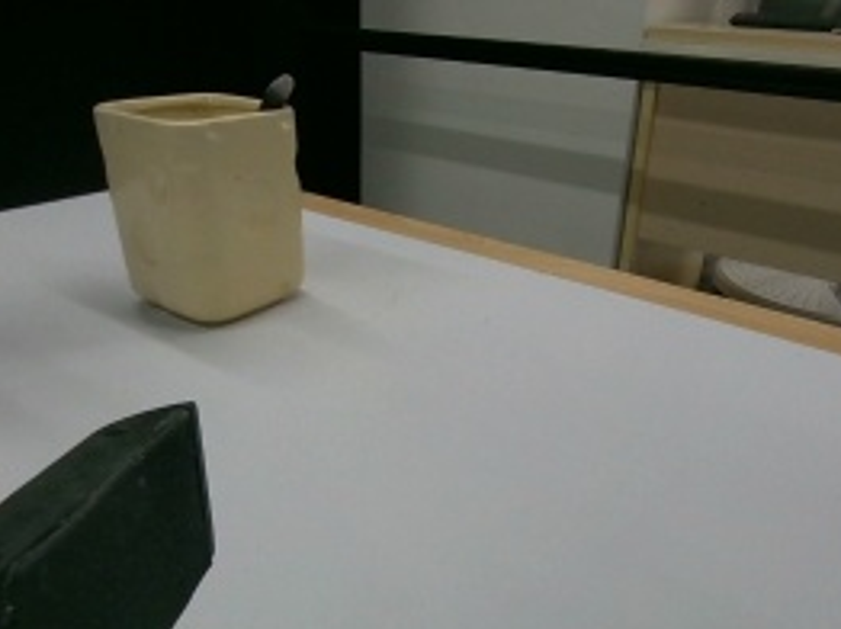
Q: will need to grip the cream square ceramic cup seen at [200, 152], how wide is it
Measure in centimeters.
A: Maybe 9.7 cm.
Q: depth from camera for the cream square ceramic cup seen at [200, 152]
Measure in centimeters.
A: 33.8 cm, roughly.
